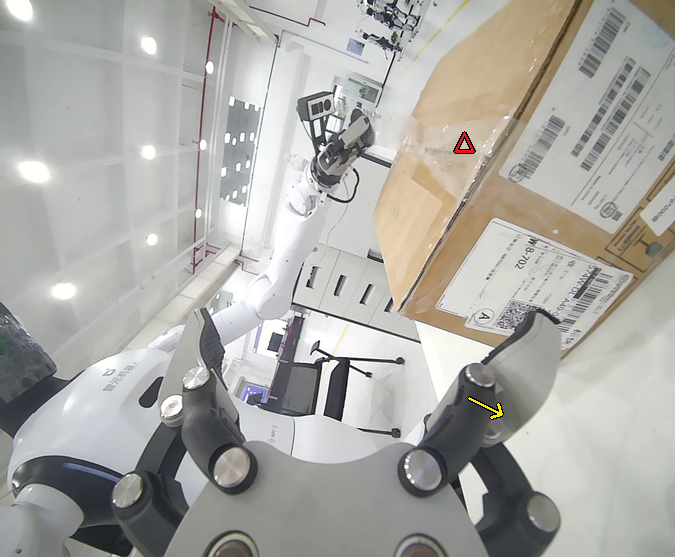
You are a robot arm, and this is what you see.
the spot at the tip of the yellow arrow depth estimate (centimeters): 7.4
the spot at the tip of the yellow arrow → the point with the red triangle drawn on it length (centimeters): 18.0
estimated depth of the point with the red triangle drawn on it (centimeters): 17.7
